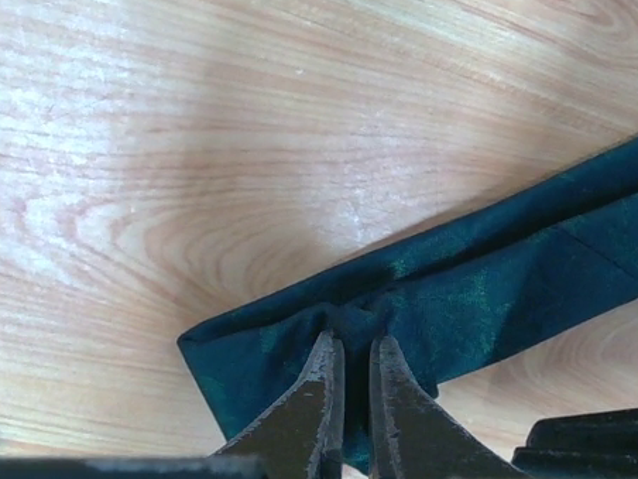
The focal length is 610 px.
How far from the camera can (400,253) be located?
0.525ft

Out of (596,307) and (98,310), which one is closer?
(98,310)

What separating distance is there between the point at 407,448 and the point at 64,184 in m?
0.10

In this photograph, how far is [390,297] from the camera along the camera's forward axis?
0.16 m

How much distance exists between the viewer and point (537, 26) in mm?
150

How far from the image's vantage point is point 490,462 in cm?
7.4

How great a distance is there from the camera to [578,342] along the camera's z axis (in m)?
0.18

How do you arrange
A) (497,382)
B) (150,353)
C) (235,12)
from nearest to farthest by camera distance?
(235,12)
(150,353)
(497,382)

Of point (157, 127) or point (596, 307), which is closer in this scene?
point (157, 127)

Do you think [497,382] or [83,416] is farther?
[497,382]

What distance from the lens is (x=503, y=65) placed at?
5.97 inches

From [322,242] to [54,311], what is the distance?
0.218 ft

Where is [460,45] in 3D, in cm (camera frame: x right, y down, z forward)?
(3.5, -4.7, 14.8)

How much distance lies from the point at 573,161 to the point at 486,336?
5.4cm

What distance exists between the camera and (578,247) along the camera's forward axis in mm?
165

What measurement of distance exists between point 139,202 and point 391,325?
0.223ft

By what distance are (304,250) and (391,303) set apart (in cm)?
2.6

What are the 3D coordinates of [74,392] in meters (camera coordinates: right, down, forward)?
(-0.062, 0.039, 0.157)

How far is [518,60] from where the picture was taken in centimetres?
15.2

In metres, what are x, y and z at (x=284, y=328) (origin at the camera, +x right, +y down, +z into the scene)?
(-0.009, 0.023, 0.156)

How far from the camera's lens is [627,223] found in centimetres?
16.6

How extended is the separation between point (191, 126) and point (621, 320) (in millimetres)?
141

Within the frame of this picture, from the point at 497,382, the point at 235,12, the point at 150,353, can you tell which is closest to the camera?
the point at 235,12
